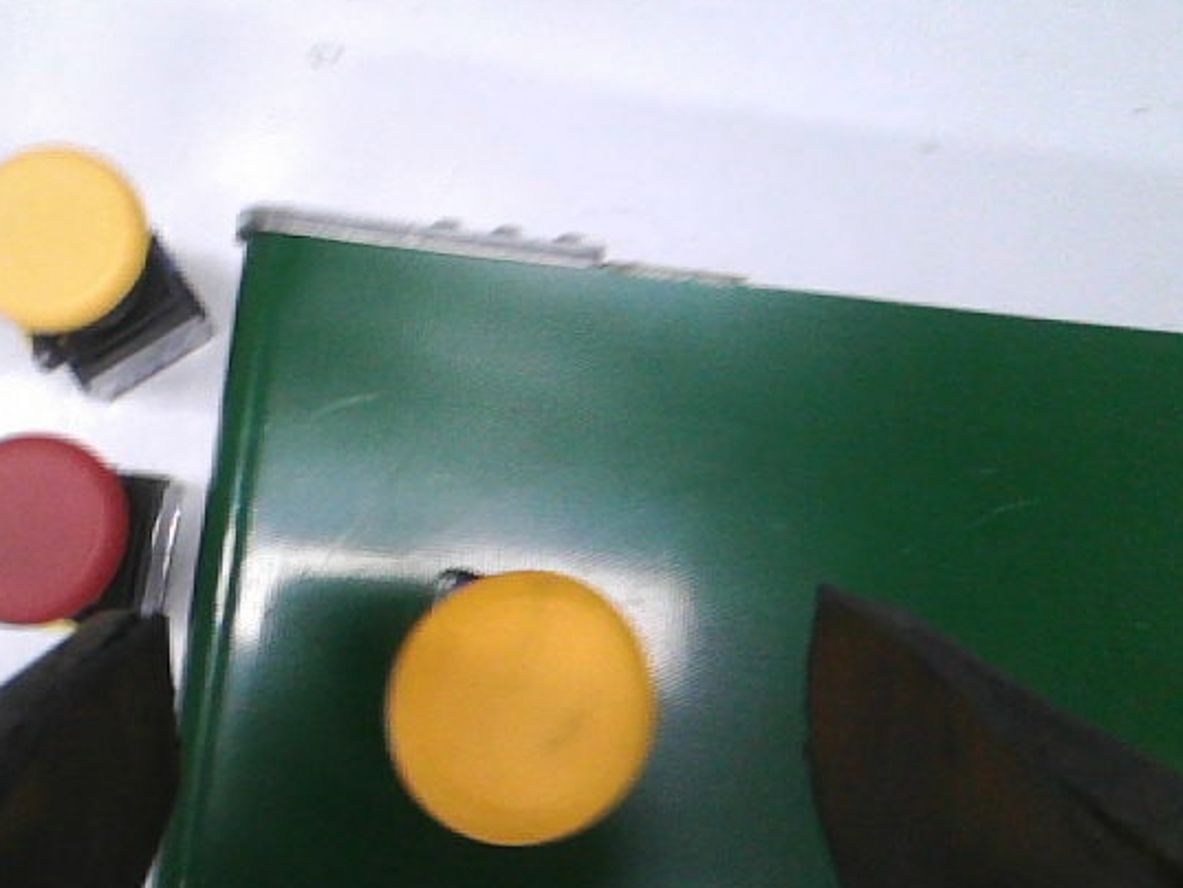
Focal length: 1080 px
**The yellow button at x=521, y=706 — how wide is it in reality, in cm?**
4.2 cm

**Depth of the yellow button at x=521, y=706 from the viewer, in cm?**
16.1 cm

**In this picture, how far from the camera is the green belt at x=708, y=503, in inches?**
9.3 in

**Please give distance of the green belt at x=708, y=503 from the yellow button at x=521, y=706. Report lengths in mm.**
90 mm

